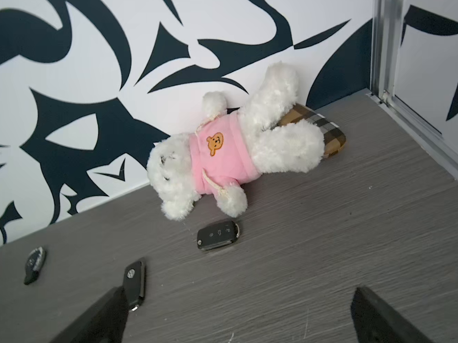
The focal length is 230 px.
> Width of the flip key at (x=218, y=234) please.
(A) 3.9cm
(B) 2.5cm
A
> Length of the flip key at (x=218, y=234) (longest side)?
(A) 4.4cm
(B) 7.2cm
B
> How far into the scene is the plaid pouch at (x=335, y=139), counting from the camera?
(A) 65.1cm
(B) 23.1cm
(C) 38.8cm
C
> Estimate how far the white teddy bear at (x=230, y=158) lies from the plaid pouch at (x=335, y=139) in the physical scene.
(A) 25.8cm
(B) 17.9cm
B
